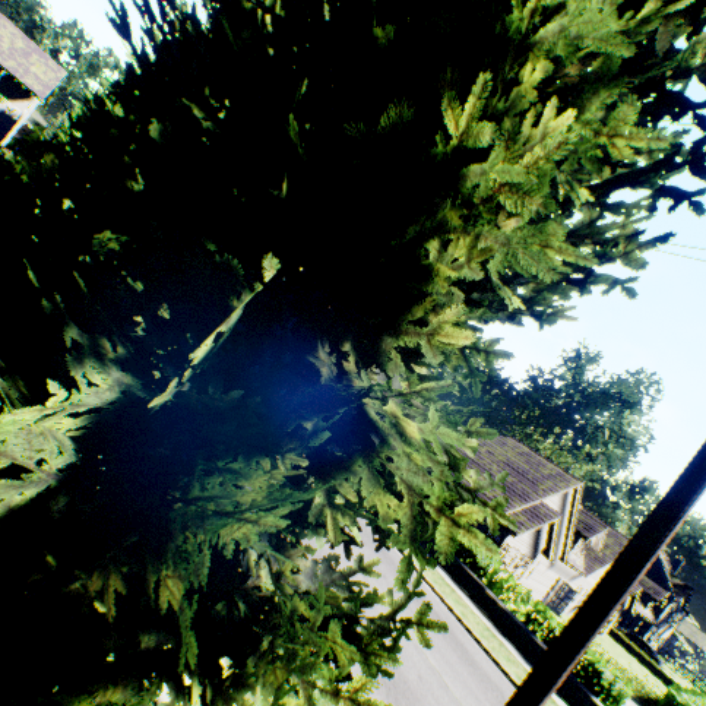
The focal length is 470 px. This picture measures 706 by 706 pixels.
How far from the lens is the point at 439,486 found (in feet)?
9.96

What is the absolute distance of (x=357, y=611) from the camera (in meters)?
3.71

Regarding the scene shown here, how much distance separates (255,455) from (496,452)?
28.1m

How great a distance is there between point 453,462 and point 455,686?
9.61 meters

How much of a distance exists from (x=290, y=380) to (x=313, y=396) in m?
0.92

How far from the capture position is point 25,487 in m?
2.40

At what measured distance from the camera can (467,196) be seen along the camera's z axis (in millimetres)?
2636

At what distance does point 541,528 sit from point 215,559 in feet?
81.7

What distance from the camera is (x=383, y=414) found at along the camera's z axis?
131 inches

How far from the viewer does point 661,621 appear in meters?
48.5

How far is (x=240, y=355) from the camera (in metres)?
4.25

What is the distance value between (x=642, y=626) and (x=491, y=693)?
169ft

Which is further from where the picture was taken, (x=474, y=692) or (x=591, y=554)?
(x=591, y=554)

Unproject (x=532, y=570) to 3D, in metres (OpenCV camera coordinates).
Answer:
(11.41, 13.85, 27.55)

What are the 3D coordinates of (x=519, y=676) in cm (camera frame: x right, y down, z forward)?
(528, 1026, 1348)

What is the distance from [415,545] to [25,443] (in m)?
2.13

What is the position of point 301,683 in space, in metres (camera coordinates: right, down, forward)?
(-0.34, 2.18, 2.92)

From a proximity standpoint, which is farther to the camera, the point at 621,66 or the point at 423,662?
the point at 423,662

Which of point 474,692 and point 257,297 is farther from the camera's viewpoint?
point 474,692

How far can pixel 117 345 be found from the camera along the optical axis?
10.3 ft

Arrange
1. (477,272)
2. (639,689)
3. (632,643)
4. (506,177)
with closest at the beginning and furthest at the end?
1. (506,177)
2. (477,272)
3. (639,689)
4. (632,643)

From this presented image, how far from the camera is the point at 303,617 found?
134 inches

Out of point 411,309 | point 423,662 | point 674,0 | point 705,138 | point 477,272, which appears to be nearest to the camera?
point 477,272
